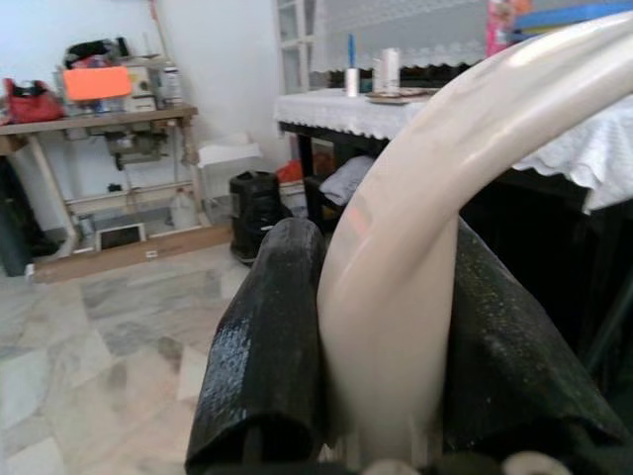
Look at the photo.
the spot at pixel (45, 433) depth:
103.1cm
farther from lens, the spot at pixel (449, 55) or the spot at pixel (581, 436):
the spot at pixel (449, 55)
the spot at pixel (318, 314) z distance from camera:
6.4cm
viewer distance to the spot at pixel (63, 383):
119.4cm
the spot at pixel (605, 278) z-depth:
83.8cm
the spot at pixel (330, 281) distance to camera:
6.2cm
